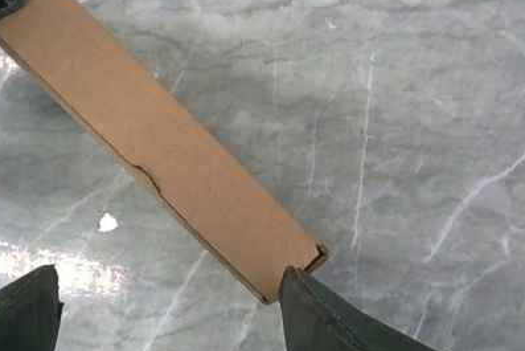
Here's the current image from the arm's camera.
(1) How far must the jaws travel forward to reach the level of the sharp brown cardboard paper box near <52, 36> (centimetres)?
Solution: 6.4 cm.
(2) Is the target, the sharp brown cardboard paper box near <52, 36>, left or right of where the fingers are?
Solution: Left.
